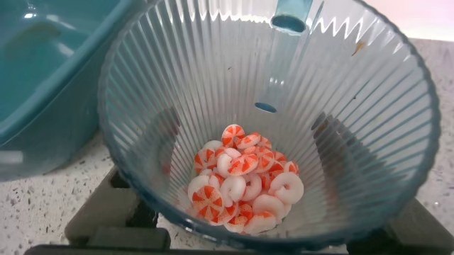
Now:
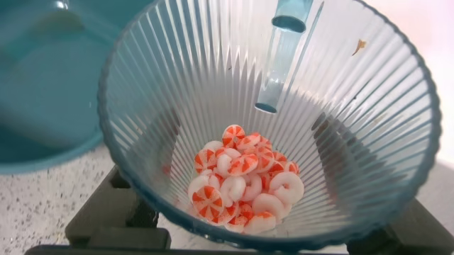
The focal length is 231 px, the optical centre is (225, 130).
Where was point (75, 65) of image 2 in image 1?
[54, 70]
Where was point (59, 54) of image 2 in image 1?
[35, 64]
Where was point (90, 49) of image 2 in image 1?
[69, 49]
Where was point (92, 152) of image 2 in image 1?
[82, 164]
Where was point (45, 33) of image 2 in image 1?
[19, 46]
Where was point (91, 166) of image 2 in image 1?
[83, 183]
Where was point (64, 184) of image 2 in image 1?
[50, 213]
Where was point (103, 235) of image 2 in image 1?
on the gripper
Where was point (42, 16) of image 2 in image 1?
[14, 30]
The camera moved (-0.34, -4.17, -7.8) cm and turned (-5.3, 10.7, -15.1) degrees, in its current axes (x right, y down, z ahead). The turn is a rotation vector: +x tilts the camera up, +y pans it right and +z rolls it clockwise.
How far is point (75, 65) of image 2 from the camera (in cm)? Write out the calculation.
Match in image 1: (54, 70)
Lens distortion: small
Corrected for the turn = (54, 70) rotated by (5.3, -10.7, 15.1) degrees = (-2, -26)
Parallax in y = -26 − 65 = -91 px
Pixels from centre = -26 − 130 = -156 px
Depth = (focal length × move down − pixels from centre × move ahead) / parallax = (231 × (-4.17) − (-156) × (-7.8)) / (-91) = (-963.27 − 1216.8) / (-91) = -2180.07 / (-91) = 24.0 cm
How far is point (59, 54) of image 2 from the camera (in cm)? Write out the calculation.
Match in image 1: (35, 64)
Lens distortion: small
Corrected for the turn = (35, 64) rotated by (5.3, -10.7, 15.1) degrees = (-28, -42)
Parallax in y = -42 − 54 = -96 px
Pixels from centre = -42 − 130 = -172 px
Depth = (focal length × move down − pixels from centre × move ahead) / parallax = (231 × (-4.17) − (-172) × (-7.8)) / (-96) = (-963.27 − 1341.6) / (-96) = -2304.87 / (-96) = 24.0 cm
